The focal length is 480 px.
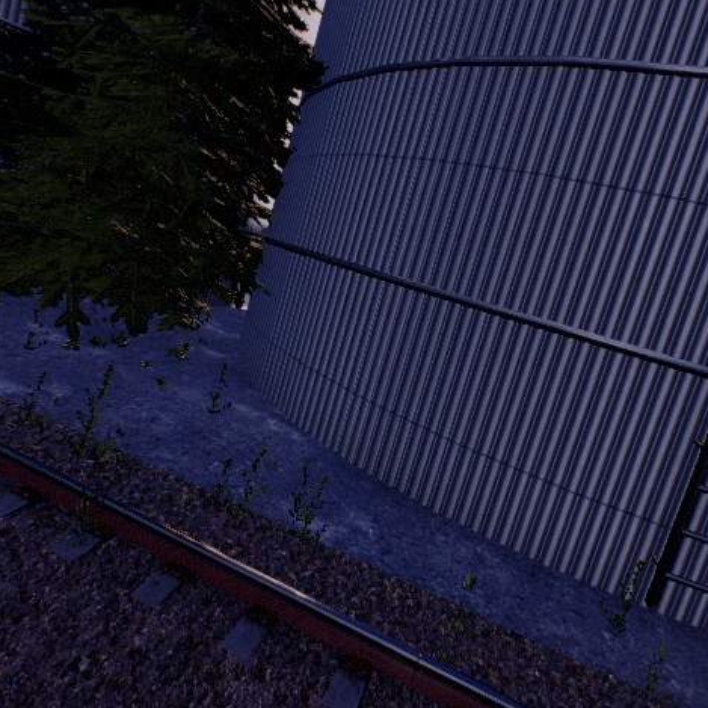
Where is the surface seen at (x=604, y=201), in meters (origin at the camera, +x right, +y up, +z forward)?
(2.93, 1.79, 5.37)

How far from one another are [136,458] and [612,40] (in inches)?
289

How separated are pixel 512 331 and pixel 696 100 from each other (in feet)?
10.5

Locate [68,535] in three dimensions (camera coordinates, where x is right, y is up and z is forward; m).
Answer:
(-2.27, -1.43, 4.12)

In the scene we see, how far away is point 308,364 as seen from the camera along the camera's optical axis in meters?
8.12

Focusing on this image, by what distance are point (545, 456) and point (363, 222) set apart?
4.27m

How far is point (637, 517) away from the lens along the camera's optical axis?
5520mm

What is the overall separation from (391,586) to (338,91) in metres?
7.78

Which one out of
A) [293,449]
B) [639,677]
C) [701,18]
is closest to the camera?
[639,677]

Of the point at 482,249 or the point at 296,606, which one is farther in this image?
the point at 482,249

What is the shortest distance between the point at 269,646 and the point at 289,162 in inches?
368

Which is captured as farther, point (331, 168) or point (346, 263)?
point (331, 168)

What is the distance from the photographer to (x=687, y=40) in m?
4.90

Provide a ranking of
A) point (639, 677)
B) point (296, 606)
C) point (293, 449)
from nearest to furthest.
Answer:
point (296, 606), point (639, 677), point (293, 449)

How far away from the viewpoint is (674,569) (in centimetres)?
546

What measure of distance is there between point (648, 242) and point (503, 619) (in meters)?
4.27

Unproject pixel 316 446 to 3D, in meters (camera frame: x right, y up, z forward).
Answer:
(-0.56, -1.40, 7.61)

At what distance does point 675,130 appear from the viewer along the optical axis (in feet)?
16.4

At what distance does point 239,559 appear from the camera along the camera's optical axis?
433cm

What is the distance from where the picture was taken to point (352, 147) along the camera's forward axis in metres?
7.79

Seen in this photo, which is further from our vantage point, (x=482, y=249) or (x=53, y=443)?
(x=482, y=249)

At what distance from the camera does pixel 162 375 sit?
8.87 meters

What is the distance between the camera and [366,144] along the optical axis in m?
7.49
